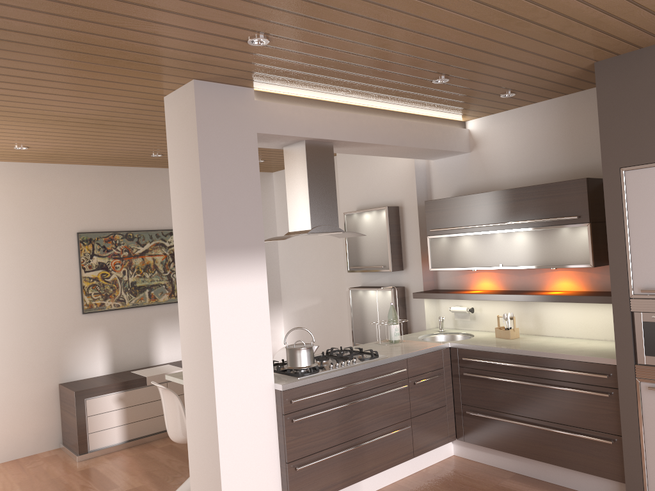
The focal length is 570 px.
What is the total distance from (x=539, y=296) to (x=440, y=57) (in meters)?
1.93

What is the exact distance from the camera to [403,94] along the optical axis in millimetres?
3823

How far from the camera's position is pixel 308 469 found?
3.47 metres

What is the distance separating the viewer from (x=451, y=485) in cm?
393

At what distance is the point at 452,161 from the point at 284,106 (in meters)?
1.95

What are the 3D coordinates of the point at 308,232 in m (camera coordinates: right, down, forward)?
(-0.12, -0.09, 3.75)

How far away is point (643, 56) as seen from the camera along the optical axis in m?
3.20

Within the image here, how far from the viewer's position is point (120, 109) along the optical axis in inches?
146

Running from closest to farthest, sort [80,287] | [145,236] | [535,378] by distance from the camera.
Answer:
[535,378] → [80,287] → [145,236]

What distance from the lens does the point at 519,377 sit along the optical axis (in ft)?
12.9

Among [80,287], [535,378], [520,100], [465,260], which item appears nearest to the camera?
[535,378]

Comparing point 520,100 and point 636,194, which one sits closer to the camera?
point 636,194

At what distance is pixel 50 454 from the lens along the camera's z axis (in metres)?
5.19

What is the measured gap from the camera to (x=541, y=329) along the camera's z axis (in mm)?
4406

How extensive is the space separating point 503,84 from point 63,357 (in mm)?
4572

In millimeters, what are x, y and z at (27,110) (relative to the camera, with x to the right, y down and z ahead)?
(-1899, -852, 3588)

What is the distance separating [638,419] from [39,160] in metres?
5.21

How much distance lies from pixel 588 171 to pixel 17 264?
4.90 metres

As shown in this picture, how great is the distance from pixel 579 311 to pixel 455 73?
2008 mm

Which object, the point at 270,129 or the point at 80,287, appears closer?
the point at 270,129

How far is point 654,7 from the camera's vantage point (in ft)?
8.60

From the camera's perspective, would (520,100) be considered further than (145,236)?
No

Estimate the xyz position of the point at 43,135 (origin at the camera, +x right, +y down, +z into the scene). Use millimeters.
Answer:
(-2143, -829, 4286)
